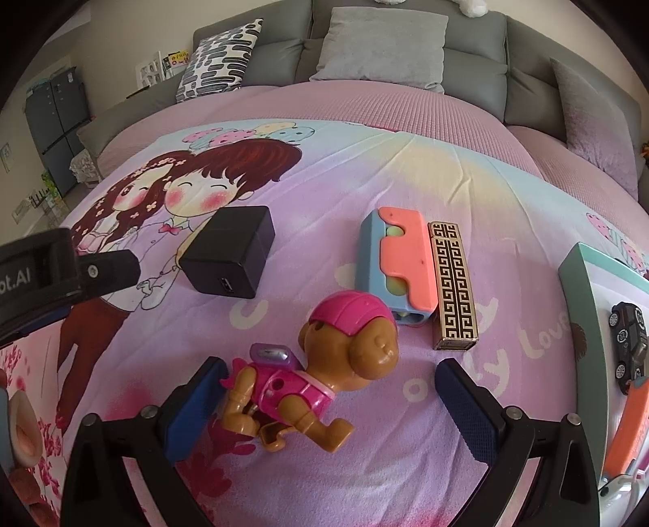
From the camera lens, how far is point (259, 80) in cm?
73.4

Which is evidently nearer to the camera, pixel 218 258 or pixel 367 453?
pixel 367 453

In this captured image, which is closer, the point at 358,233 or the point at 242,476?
the point at 242,476

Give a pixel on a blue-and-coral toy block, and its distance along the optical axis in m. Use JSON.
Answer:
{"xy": [396, 263], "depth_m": 0.122}

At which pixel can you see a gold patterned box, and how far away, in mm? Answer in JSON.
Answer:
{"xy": [452, 283], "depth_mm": 120}

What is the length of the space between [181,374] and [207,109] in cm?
78.9

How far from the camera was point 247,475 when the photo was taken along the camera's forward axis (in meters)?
0.080

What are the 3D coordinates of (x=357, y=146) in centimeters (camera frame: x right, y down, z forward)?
(3.0, -14.8, 23.3)

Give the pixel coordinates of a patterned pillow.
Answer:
(218, 56)

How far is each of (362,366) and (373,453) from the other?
0.045 m

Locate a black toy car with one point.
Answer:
(628, 345)

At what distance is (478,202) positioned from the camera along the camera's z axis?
177 millimetres

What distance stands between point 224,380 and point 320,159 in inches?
8.01

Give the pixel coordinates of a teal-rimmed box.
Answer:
(580, 300)

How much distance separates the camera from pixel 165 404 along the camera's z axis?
68 millimetres

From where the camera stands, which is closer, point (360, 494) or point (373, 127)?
point (360, 494)

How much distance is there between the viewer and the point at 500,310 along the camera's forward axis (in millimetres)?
121

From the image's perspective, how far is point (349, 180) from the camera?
193 millimetres

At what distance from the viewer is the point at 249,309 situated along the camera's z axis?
0.130 m

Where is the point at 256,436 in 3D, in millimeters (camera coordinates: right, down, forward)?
(-32, 65, 92)

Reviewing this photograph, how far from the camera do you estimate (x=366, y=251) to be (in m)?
0.133

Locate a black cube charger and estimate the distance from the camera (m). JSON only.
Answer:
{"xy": [230, 252], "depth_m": 0.118}

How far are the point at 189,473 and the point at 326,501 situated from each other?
0.208 feet
